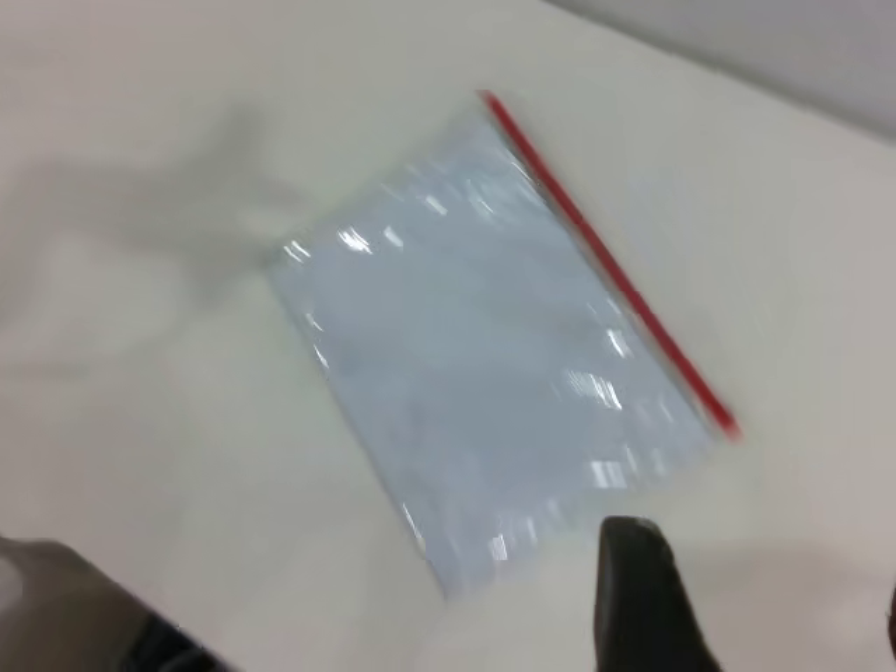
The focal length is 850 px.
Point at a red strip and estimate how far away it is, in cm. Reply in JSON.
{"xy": [539, 168], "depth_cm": 67.5}
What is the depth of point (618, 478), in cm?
59.7
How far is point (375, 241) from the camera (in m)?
0.69
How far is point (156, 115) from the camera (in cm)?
76.3
